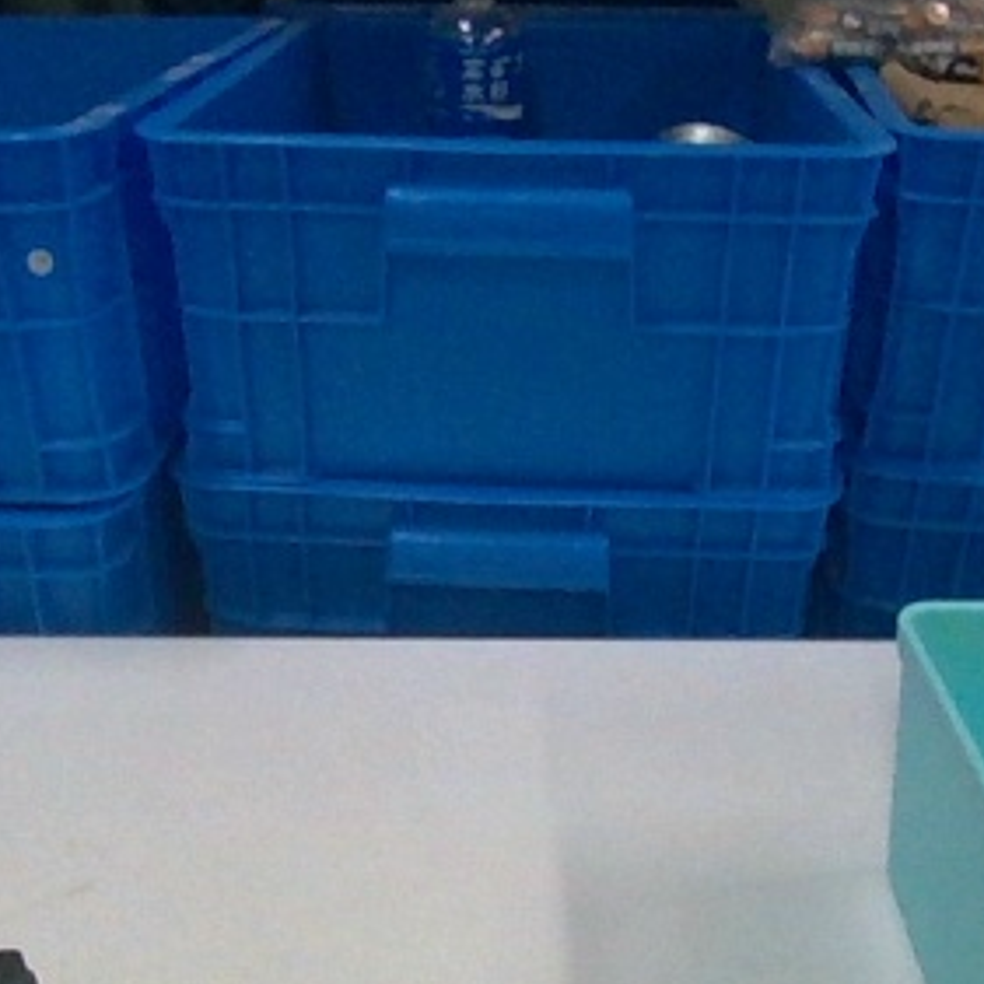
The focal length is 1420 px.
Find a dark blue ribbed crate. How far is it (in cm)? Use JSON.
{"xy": [302, 562], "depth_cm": 68.0}
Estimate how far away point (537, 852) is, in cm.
50.8
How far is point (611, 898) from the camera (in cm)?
48.6
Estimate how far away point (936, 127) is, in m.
0.625
